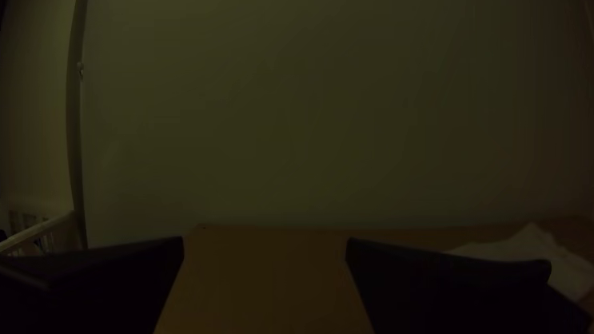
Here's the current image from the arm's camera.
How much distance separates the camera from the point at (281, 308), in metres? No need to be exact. 0.30
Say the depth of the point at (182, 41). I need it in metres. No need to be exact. 0.53
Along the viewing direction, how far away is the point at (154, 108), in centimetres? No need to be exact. 55
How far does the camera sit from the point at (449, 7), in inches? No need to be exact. 21
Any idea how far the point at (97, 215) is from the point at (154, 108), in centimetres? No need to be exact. 34
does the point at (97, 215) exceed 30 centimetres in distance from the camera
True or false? true
